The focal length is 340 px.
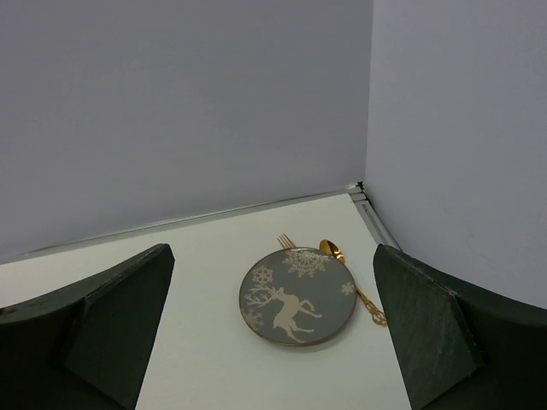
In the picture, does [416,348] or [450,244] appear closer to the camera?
[416,348]

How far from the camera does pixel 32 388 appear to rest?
0.07 metres

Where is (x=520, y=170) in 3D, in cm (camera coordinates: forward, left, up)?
(36.9, -27.8, 3.7)

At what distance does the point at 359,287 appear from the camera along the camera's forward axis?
2.035ft

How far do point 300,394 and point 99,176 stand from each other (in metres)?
0.60

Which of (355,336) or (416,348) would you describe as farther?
(355,336)

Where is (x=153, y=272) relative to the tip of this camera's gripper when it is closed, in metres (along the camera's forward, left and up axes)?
(-0.022, 0.044, -0.005)

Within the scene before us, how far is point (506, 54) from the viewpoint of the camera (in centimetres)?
35.4

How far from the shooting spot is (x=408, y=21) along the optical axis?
20.24 inches

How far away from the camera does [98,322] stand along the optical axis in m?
0.09

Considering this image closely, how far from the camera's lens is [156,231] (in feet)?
2.69

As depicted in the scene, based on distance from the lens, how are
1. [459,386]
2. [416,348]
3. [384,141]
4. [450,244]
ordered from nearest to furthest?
[459,386] → [416,348] → [450,244] → [384,141]

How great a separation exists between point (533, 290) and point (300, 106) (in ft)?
1.67

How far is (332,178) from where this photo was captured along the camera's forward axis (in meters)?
0.85

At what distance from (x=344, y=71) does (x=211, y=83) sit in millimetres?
265

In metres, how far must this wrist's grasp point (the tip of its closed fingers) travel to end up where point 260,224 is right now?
0.64

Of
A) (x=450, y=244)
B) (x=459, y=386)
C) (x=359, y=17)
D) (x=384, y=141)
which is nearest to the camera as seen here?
(x=459, y=386)

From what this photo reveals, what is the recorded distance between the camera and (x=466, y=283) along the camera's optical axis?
0.10 m

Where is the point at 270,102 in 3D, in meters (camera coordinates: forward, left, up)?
(0.695, 0.000, 0.210)

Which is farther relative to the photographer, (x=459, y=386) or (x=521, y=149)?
(x=521, y=149)

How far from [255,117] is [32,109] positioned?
1.389 ft

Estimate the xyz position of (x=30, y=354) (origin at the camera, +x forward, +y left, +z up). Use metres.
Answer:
(0.064, 0.046, -0.029)

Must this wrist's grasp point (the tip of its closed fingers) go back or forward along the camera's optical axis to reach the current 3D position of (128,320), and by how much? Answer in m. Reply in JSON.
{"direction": "back", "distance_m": 0.043}

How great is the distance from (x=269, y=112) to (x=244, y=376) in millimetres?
500

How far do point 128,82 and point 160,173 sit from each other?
21.3 cm

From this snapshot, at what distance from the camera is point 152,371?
0.55 metres

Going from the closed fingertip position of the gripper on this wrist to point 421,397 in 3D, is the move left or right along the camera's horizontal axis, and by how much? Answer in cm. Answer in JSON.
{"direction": "right", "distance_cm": 4.5}
